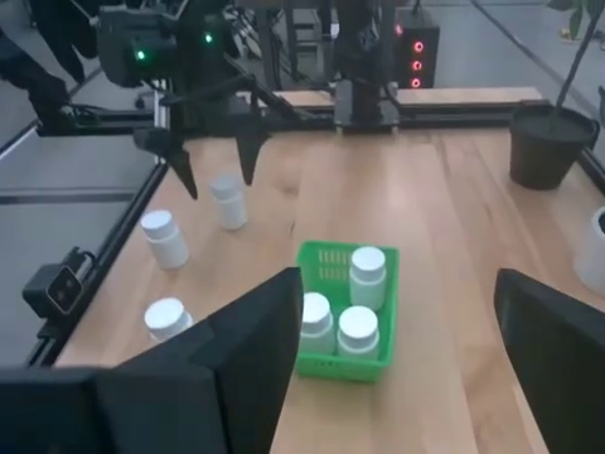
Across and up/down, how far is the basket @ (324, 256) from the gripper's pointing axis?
2.1 inches left, then 6.0 inches down
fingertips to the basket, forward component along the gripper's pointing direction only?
13.8 inches
